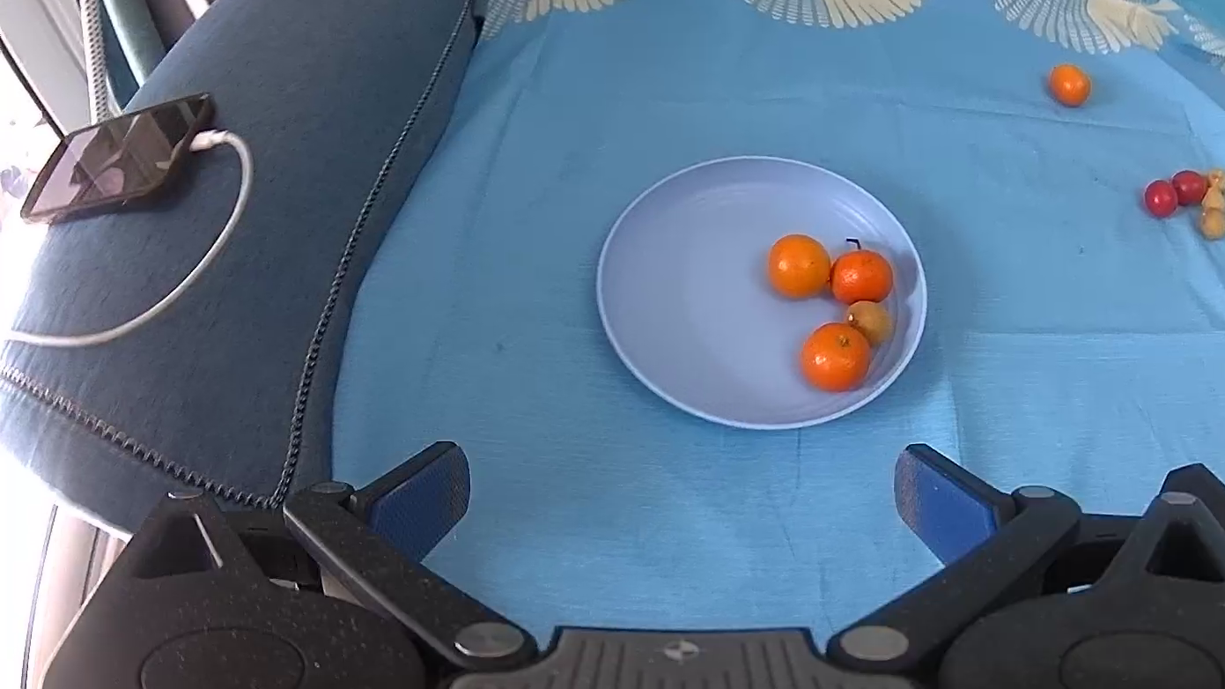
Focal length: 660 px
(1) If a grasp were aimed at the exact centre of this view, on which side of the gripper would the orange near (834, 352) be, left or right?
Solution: Right.
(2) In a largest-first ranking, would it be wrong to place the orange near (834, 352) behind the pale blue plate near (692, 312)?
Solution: No.
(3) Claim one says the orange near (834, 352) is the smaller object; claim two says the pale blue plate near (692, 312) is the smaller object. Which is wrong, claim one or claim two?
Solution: Claim two.
